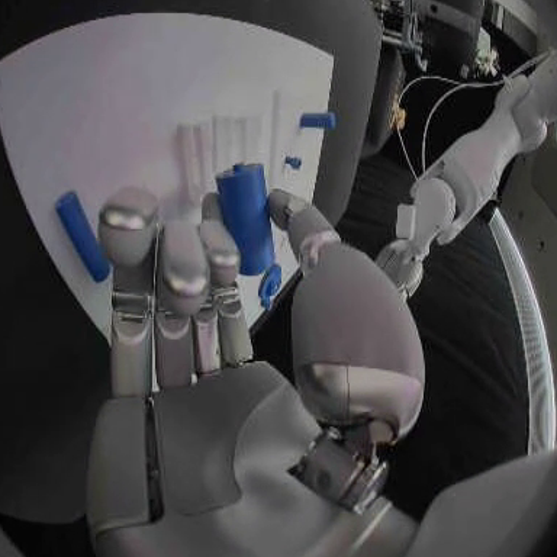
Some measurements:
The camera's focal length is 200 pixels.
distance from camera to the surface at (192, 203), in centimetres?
15.1 cm
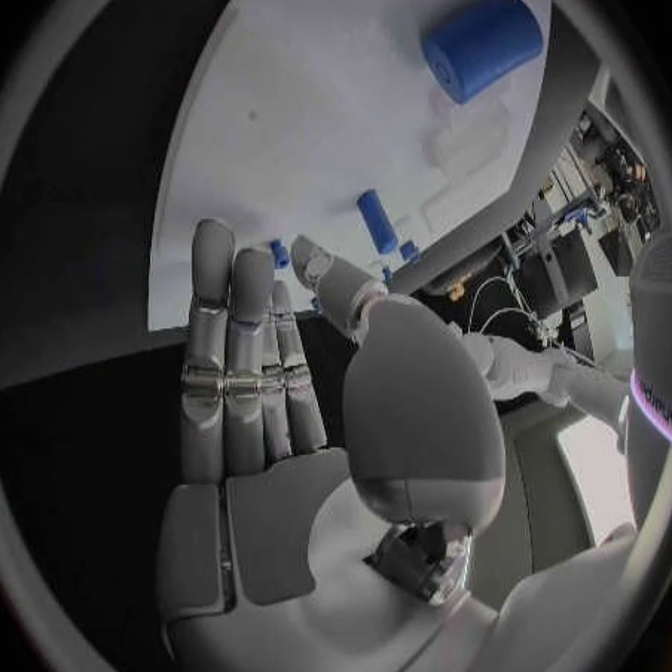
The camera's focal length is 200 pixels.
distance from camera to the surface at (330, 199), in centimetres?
13.6 cm
